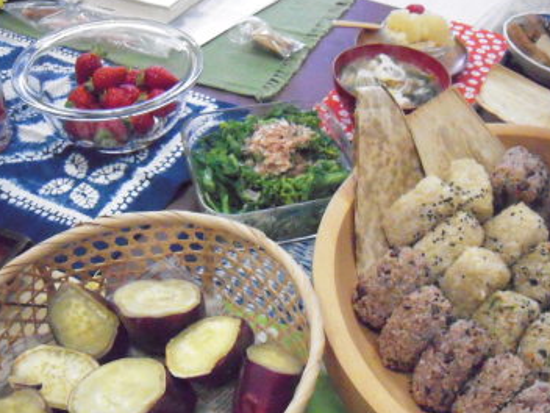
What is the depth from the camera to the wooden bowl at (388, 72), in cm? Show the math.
Edge pixels: (333, 77), (450, 77)
True span across the line of sight ~ 13.0 cm
Span in pixels = 450 - 333 = 117 px
Focal length ~ 630 px
Distance = focal length * true span / span in pixels = 630 * 13.0 / 117 = 70.0 cm
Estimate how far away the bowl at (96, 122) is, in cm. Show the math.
Edge pixels: (13, 74), (199, 74)
True span across the line of sight ~ 19.6 cm
Span in pixels = 199 - 13 = 186 px
Distance = focal length * true span / span in pixels = 630 * 19.6 / 186 = 66.4 cm
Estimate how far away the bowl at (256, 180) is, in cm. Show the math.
Edge pixels: (188, 168), (350, 168)
True span across the line of sight ~ 15.8 cm
Span in pixels = 350 - 188 = 162 px
Distance = focal length * true span / span in pixels = 630 * 15.8 / 162 = 61.4 cm
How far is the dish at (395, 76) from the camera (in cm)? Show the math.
Edge pixels: (333, 76), (450, 78)
True span across the line of sight ~ 13.0 cm
Span in pixels = sqrt((450 - 333)**2 + (78 - 76)**2) = 117 px
Distance = focal length * true span / span in pixels = 630 * 13.0 / 117 = 70.0 cm
